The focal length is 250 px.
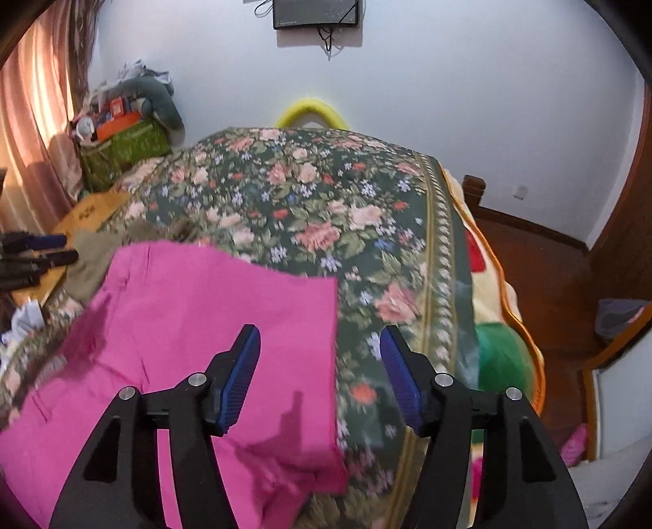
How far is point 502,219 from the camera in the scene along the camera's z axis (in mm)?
1262

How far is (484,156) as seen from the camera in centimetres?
104.1

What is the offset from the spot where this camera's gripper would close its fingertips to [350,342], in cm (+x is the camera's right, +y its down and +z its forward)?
(3.0, 3.5, 10.9)

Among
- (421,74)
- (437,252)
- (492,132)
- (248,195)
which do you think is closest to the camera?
(437,252)

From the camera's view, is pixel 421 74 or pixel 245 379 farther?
pixel 421 74

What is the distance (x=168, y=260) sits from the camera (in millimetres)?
266

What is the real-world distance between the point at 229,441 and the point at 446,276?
0.921ft

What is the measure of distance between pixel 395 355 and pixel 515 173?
5.106 feet

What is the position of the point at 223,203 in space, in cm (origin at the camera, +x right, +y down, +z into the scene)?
(-19.7, -13.7, 48.2)

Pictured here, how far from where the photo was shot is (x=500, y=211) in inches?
48.86

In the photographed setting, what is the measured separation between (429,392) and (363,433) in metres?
0.13

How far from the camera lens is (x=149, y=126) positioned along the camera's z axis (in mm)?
1124

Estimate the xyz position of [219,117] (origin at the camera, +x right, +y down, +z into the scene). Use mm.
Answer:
(-599, -912, 1221)

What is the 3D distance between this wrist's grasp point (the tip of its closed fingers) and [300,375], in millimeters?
102

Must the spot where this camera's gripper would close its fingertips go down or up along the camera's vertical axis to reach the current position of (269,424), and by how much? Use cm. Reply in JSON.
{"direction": "down", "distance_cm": 8.4}

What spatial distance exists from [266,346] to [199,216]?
0.36 m

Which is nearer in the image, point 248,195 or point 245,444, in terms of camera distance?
point 245,444

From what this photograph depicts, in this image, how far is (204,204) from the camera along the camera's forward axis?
1.601ft

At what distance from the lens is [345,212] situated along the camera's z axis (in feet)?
1.28

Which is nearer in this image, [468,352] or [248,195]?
[468,352]

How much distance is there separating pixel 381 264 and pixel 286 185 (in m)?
0.27

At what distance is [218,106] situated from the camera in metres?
1.17

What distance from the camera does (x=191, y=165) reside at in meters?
0.53

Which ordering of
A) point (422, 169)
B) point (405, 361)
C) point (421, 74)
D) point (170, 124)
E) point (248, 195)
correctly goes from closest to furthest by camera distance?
point (405, 361) < point (422, 169) < point (248, 195) < point (421, 74) < point (170, 124)

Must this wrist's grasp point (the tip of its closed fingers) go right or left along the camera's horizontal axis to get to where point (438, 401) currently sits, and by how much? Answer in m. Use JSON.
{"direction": "right", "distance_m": 0.037}

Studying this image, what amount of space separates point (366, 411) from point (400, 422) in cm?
3.0

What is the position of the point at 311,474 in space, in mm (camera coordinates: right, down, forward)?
(-6, 147, 136)
